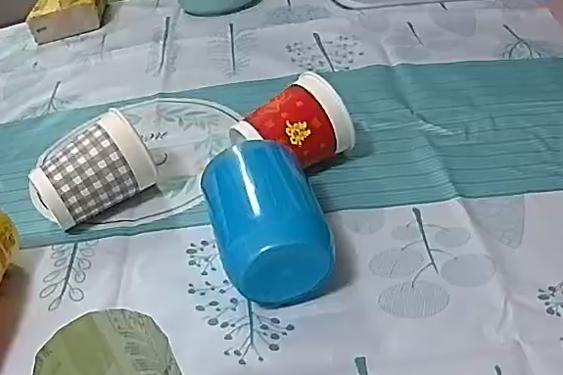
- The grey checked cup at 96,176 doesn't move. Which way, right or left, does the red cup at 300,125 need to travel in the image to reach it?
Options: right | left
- left
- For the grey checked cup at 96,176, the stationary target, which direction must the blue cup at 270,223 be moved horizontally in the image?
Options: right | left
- left
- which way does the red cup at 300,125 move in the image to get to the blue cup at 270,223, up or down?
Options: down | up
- down
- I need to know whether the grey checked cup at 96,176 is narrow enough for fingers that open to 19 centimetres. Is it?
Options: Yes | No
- Yes
